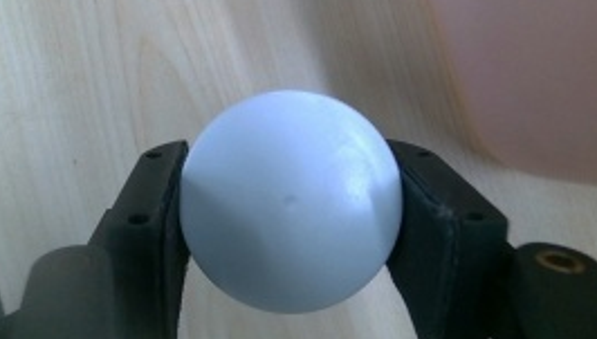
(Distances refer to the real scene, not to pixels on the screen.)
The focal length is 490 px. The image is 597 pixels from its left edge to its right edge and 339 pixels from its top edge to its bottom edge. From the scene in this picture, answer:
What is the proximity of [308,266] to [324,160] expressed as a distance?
18mm

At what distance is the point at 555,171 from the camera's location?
0.137 m

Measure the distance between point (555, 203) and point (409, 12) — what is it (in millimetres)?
76

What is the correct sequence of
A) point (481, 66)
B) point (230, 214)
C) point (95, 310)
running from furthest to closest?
1. point (481, 66)
2. point (230, 214)
3. point (95, 310)

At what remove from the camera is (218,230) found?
85 millimetres

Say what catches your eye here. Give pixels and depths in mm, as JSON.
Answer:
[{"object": "ball", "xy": [288, 203], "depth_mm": 84}, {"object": "box wall", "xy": [584, 25], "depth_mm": 96}]

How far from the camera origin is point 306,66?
15.8 centimetres

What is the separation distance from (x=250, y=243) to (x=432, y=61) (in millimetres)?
102

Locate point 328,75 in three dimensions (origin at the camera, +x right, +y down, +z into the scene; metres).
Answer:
(0.009, -0.030, 0.158)

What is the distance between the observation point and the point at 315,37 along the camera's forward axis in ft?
0.517

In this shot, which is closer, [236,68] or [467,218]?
[467,218]

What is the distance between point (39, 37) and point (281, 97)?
0.356ft

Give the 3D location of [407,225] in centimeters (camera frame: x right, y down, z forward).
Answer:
(1.9, 1.0, 9.0)

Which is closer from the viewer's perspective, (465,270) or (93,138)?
(465,270)

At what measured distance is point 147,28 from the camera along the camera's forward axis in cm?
15.4

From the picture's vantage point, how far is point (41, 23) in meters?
0.152

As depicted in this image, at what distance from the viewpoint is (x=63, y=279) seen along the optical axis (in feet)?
0.206

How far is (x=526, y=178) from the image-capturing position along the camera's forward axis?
0.165m
